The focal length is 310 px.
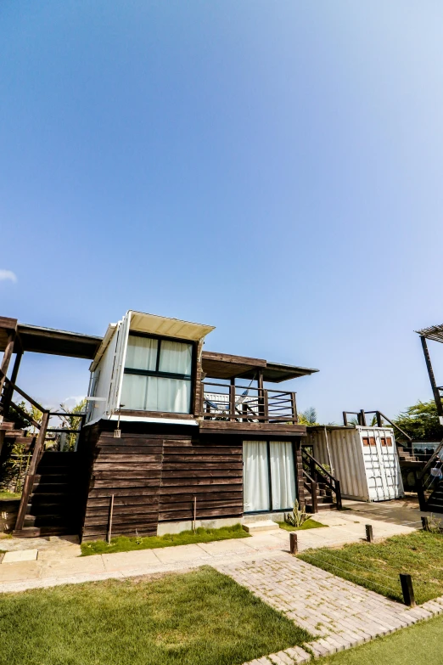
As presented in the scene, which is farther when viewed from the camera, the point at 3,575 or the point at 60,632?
the point at 3,575

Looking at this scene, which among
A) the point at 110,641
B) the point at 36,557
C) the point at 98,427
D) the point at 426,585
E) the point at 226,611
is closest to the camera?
the point at 110,641

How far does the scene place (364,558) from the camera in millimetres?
7645

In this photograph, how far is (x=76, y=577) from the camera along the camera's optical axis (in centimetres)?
620

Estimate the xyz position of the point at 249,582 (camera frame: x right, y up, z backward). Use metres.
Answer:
(0.57, -4.97, -6.21)

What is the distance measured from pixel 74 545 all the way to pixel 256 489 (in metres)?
6.06

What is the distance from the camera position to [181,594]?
5543 mm

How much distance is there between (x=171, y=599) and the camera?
5.35 metres

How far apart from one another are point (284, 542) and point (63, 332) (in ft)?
32.2

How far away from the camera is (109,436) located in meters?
9.15

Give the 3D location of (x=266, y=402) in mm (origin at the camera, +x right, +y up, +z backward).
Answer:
(1803, -2797, -12375)

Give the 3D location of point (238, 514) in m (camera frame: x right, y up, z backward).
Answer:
(0.56, -6.11, -10.49)

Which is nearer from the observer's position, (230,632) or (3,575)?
(230,632)

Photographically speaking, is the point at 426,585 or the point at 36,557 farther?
the point at 36,557

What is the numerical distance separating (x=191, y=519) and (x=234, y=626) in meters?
5.57

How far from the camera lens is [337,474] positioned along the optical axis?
55.8 feet

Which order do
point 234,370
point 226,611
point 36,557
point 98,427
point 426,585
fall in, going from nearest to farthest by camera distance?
1. point 226,611
2. point 426,585
3. point 36,557
4. point 98,427
5. point 234,370

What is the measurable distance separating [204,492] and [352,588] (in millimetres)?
5205

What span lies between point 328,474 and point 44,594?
37.0 ft

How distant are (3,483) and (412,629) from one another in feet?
60.4

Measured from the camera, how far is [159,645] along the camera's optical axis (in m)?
4.07

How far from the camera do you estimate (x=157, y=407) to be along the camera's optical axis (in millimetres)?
10047

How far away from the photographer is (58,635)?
4191mm
